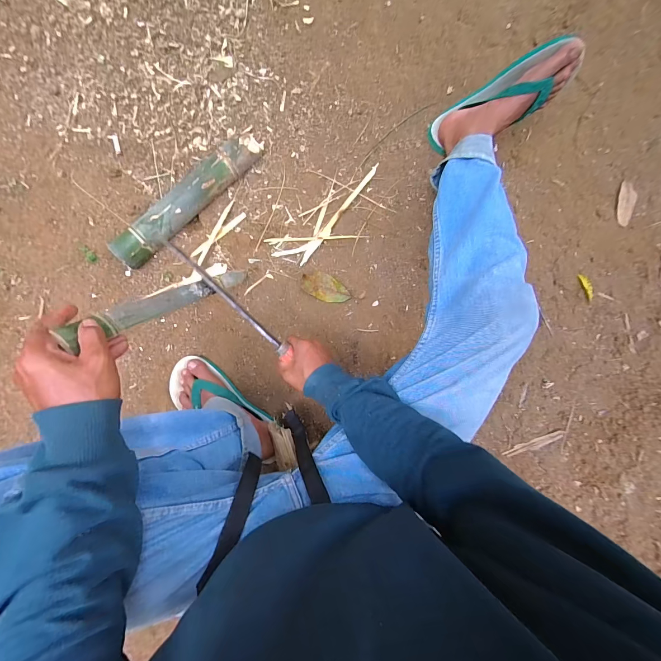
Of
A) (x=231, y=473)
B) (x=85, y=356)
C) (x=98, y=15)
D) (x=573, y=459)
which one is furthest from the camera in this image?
(x=573, y=459)

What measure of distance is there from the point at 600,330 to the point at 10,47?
52.46 inches

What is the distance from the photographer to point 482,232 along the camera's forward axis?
50.3 centimetres

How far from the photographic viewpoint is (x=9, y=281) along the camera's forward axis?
23.15 inches

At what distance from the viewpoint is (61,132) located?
1.965 ft

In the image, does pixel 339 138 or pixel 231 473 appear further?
pixel 339 138

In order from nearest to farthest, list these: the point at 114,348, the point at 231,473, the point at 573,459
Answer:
the point at 114,348, the point at 231,473, the point at 573,459

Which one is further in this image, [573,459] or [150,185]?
[573,459]

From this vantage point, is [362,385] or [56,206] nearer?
[362,385]

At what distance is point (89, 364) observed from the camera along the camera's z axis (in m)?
0.283

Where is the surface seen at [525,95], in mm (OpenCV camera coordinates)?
(341, -410, 557)

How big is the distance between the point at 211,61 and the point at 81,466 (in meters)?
0.705

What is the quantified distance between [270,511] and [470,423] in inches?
11.46

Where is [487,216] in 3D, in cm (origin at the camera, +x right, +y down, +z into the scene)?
(24.9, -18.1, 50.8)

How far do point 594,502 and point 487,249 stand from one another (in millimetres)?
689

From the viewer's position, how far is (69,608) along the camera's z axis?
23.7 cm

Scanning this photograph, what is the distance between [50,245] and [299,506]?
0.644m

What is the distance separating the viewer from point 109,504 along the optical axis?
10.50 inches

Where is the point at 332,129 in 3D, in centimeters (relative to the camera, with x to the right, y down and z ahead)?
(0.4, -40.9, 65.1)

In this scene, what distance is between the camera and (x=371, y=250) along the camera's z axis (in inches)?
26.72

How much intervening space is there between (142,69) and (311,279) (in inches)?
19.66

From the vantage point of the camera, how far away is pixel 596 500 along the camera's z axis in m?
0.743

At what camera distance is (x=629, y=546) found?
2.498 feet
